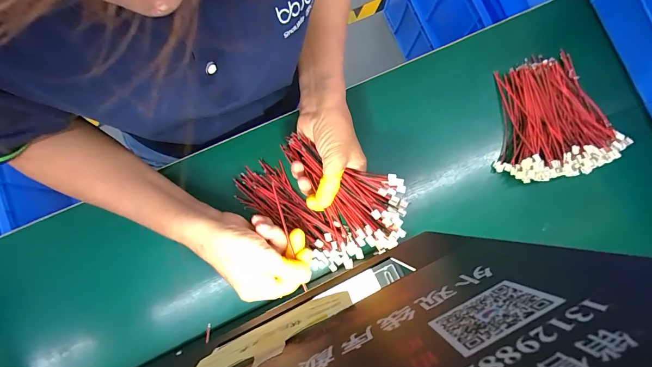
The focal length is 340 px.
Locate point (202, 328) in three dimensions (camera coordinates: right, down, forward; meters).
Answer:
(-0.145, 0.170, 0.395)

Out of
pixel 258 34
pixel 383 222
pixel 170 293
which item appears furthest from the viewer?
pixel 170 293

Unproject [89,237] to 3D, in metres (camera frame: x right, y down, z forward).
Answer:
(-0.273, 0.063, 0.389)

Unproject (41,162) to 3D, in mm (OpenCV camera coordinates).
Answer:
(-269, -20, 319)

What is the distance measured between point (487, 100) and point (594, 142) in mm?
125

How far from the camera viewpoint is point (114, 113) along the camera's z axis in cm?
28.8

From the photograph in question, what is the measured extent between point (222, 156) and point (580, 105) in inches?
16.93

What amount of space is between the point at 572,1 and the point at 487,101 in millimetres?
183

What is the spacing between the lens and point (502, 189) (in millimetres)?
420

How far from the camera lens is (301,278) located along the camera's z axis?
0.324 m

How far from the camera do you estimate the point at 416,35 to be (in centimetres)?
106.5

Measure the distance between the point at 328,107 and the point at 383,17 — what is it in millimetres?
1012

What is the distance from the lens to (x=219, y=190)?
0.391 meters

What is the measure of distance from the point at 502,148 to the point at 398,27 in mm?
897

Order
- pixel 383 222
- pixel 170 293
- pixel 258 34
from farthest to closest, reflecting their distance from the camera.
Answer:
pixel 170 293 > pixel 383 222 > pixel 258 34

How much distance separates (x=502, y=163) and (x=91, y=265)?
1.652ft

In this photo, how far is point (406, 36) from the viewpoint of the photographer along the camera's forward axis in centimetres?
115.0

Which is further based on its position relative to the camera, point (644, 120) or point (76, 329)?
point (644, 120)

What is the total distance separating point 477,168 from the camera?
416 mm

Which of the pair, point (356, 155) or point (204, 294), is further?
point (204, 294)

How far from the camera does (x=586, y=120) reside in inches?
15.59

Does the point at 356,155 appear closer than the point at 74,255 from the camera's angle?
Yes

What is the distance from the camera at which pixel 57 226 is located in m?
0.388
